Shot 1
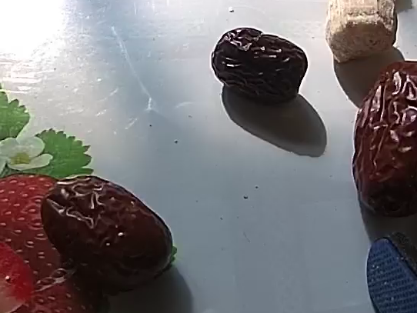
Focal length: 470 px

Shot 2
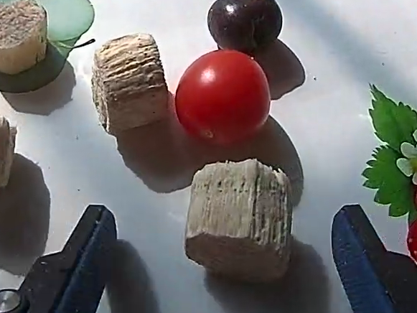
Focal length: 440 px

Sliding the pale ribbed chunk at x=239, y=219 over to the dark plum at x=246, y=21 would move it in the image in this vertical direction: up.
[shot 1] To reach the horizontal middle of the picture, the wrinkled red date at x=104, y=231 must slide right.
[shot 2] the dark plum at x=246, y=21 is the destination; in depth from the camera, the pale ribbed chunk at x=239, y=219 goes farther
